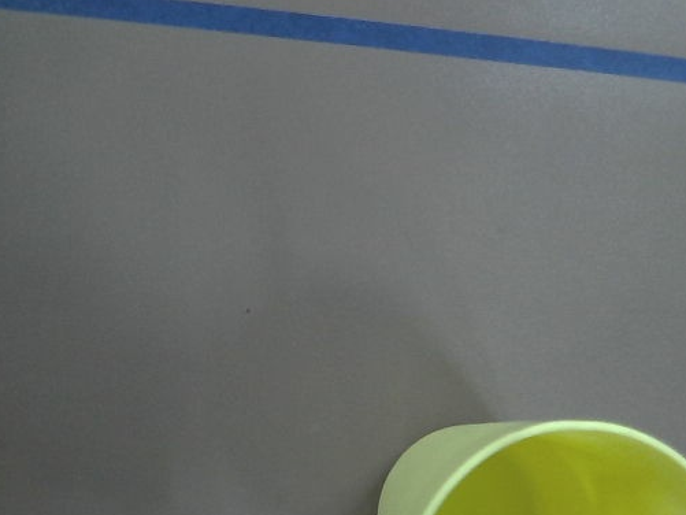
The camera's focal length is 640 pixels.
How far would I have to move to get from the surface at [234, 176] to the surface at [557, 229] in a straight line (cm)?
10.8 cm

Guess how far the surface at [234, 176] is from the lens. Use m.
0.202 m

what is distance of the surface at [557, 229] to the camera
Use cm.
21.3 cm

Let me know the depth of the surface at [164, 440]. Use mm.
189 mm

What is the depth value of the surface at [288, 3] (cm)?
21.1 cm

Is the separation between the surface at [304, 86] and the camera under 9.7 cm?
no

